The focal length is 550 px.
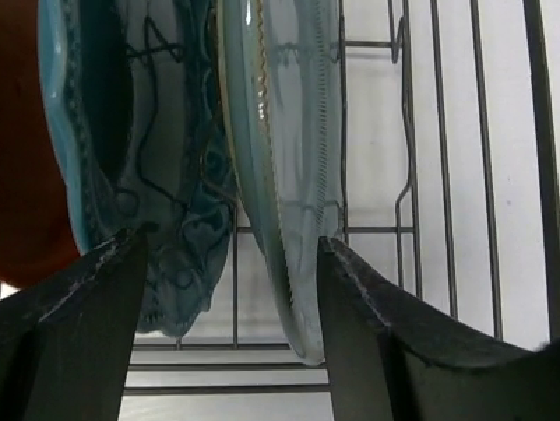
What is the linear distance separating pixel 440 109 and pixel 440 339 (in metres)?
0.288

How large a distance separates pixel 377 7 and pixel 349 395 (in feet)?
0.998

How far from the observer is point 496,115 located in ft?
1.152

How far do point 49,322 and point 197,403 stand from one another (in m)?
0.236

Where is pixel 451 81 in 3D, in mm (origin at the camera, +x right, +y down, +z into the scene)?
(109, -82, 349)

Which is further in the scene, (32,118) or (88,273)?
(32,118)

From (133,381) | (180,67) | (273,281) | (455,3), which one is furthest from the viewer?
(455,3)

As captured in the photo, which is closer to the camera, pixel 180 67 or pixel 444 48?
pixel 180 67

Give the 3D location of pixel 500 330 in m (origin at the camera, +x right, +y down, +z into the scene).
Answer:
(0.129, 0.070, 0.332)

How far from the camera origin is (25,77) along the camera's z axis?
204 mm

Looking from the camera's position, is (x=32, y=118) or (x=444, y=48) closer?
(x=32, y=118)

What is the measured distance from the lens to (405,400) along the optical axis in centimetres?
6.4

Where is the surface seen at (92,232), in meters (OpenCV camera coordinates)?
(-0.048, 0.006, 0.140)

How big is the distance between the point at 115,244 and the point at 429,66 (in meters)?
0.275

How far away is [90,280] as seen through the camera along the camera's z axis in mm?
104

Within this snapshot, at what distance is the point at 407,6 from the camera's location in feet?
1.149

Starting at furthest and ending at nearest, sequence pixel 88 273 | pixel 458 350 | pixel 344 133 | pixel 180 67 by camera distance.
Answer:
pixel 344 133 → pixel 180 67 → pixel 88 273 → pixel 458 350

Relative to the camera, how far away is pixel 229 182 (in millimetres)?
284

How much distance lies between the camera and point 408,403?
0.063 metres

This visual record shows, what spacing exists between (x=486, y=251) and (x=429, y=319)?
0.886ft

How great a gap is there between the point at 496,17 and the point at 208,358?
0.282 m

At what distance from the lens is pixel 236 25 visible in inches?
4.42

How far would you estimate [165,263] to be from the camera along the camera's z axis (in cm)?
21.4
